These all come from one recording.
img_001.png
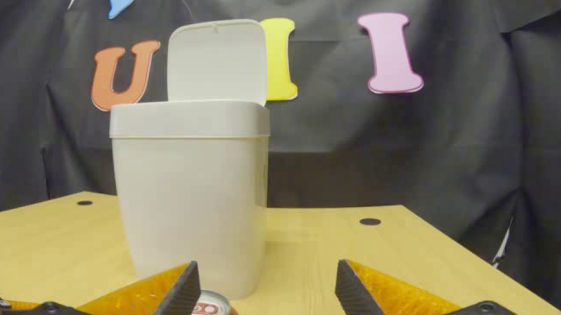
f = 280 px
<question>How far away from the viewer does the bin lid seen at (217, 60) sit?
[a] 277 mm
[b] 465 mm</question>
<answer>[b] 465 mm</answer>
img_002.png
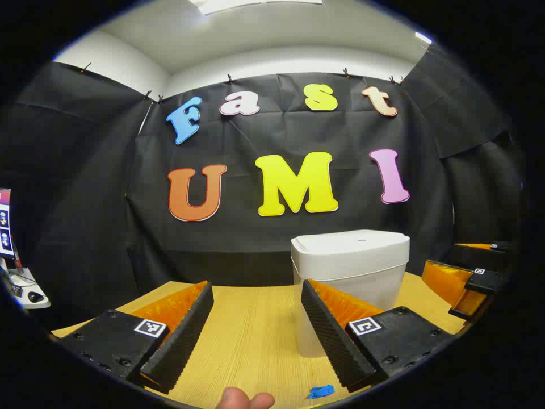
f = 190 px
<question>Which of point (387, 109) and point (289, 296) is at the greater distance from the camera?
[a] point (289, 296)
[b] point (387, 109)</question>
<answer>[b] point (387, 109)</answer>
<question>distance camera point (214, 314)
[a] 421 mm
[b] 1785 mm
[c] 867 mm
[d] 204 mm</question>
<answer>[a] 421 mm</answer>
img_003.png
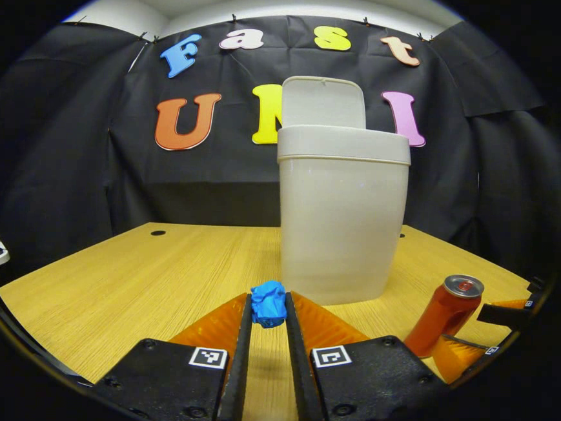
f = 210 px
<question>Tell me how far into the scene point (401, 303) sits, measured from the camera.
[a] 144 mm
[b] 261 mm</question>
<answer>[b] 261 mm</answer>
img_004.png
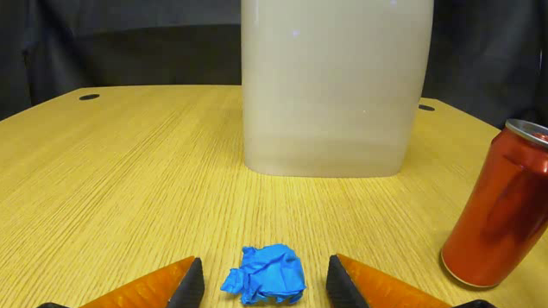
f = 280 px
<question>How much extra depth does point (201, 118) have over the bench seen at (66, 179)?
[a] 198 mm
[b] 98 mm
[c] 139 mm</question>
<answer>[a] 198 mm</answer>
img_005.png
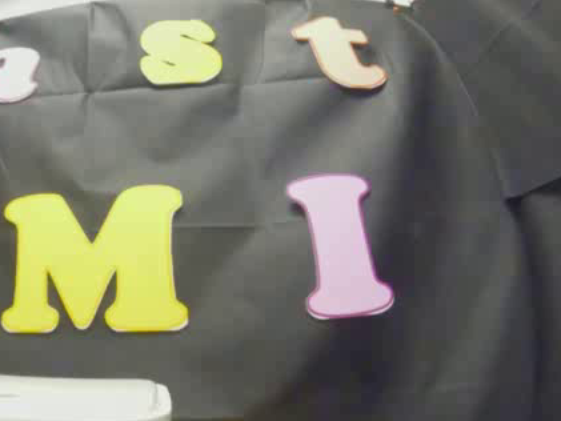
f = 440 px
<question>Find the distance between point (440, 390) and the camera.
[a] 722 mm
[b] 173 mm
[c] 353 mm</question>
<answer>[a] 722 mm</answer>
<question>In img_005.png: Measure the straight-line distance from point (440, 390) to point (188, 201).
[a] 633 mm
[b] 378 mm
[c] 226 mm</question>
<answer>[a] 633 mm</answer>
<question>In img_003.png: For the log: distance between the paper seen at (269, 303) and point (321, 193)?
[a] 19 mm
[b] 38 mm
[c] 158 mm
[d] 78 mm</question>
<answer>[c] 158 mm</answer>
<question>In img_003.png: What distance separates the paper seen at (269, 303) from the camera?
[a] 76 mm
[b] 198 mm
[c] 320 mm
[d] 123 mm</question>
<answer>[d] 123 mm</answer>
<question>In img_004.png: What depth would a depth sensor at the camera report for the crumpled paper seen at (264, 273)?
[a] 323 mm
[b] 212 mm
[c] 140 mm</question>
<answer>[c] 140 mm</answer>
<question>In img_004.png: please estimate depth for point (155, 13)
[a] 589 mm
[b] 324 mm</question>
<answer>[a] 589 mm</answer>
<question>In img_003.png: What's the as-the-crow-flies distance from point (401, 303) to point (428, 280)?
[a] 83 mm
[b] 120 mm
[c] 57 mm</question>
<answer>[b] 120 mm</answer>
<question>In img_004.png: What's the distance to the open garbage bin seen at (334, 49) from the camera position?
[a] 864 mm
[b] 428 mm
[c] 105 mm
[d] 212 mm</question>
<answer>[d] 212 mm</answer>
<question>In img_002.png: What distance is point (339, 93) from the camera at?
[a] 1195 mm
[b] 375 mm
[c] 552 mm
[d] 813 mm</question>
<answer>[d] 813 mm</answer>
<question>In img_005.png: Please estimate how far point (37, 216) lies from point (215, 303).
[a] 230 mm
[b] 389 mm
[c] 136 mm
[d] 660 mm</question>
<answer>[b] 389 mm</answer>
